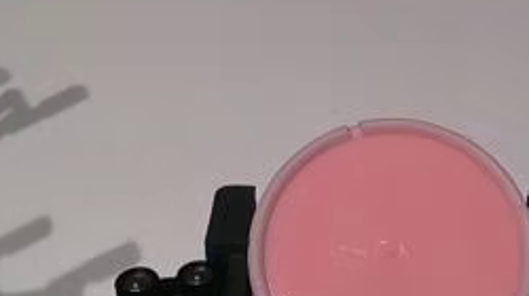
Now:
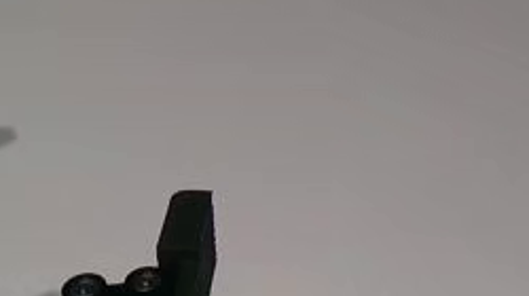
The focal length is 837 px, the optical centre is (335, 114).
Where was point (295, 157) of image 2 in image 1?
[363, 100]
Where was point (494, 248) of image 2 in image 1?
out of view
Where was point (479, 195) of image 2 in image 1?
out of view
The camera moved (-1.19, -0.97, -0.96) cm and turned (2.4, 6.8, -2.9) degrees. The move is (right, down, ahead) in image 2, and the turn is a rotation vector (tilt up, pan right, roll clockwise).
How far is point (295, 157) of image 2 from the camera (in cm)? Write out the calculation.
Match in image 1: (363, 100)
Lens distortion: small
Without the rotation = (363, 100) rotated by (-2.4, -6.8, 2.9) degrees = (263, 134)
Shift in x = 263 - 295 = -32 px
Pixels from centre = 263 - 335 = -72 px
Depth = (focal length · move right - pixels from centre · move ahead) / shift = (837 · (-1.19) - (-72) · (-0.96)) / (-32) = (-996.03 - 69.12) / (-32) = -1065.15 / (-32) = 33.3 cm
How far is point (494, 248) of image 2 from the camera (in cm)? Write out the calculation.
Match in image 1: out of view, so can't triangulate
Estimated depth ≈ 31.0 cm
